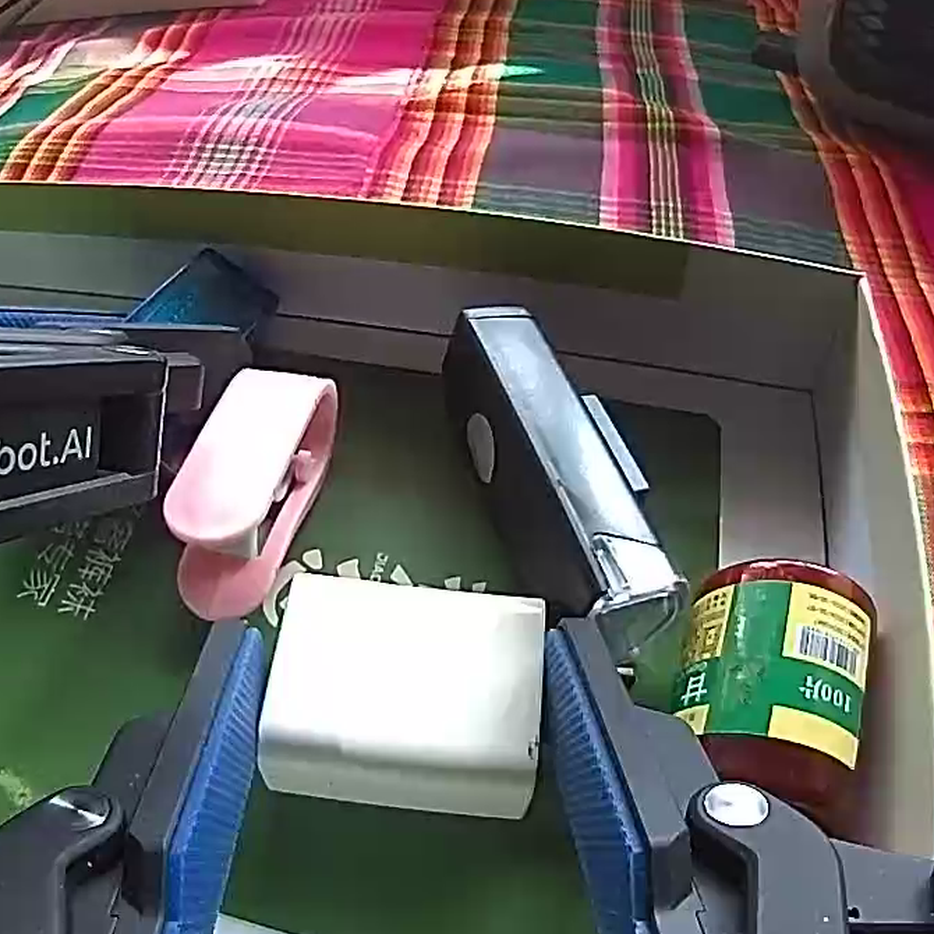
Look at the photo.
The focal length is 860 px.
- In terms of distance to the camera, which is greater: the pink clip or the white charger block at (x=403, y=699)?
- the pink clip
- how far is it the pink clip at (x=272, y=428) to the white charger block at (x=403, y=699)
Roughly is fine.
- ~6 cm
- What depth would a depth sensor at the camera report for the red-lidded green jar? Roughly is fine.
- ~11 cm
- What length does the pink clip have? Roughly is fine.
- ~5 cm
